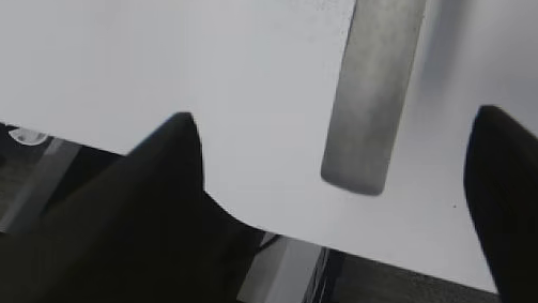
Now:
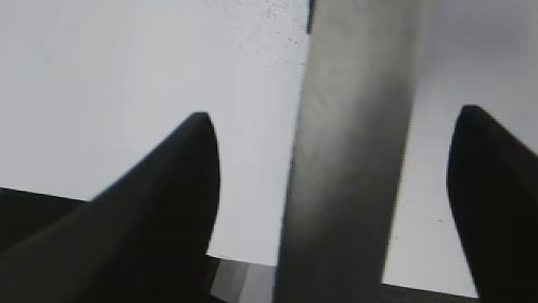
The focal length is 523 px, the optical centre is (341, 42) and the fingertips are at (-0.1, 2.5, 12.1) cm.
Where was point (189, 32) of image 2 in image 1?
[260, 18]
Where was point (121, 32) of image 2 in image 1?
[207, 14]
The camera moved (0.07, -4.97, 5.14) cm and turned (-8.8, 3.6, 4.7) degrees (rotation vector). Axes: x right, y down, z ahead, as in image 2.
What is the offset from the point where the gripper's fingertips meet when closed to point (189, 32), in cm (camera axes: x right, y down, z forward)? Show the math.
Same point in image 1: (260, 18)
Lens distortion: small
Corrected for the turn = (260, 18) rotated by (8.8, -3.6, -4.7) degrees = (219, -56)
Parallax in y = -56 - 32 = -88 px
Pixels from centre = -56 - 42 = -98 px
Depth = (focal length * move down - pixels from centre * move ahead) / parallax = (523 * (-4.97) - (-98) * 5.14) / (-88) = (-2599.31 - (-503.72)) / (-88) = -2095.59 / (-88) = 23.8 cm
Right of the camera = (x - centre x) * depth / focal length = (189 - 341) * 23.8 / 523 = -6.9 cm
Down from the camera = (y - centre y) * depth / focal length = (32 - 42) * 23.8 / 523 = -0.5 cm
Offset = (right, down, depth) - fingertips = (-6.9, -0.5, 23.8) - (-0.1, 2.5, 12.1) = (-6.8, -3.0, 11.7) cm
Would the fingertips close on that exact spot? no
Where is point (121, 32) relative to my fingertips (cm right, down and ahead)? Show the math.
Same point in image 1: (207, 14)
Lens distortion: small
Corrected for the turn = (207, 14) rotated by (8.8, -3.6, -4.7) degrees = (163, -56)
Parallax in y = -56 - 32 = -88 px
Pixels from centre = -56 - 42 = -98 px
Depth = (focal length * move down - pixels from centre * move ahead) / parallax = (523 * (-4.97) - (-98) * 5.14) / (-88) = (-2599.31 - (-503.72)) / (-88) = -2095.59 / (-88) = 23.8 cm
Right of the camera = (x - centre x) * depth / focal length = (121 - 341) * 23.8 / 523 = -10.0 cm
Down from the camera = (y - centre y) * depth / focal length = (32 - 42) * 23.8 / 523 = -0.5 cm
Offset = (right, down, depth) - fingertips = (-10.0, -0.5, 23.8) - (-0.1, 2.5, 12.1) = (-9.9, -3.0, 11.7) cm
Would the fingertips close on that exact spot? no
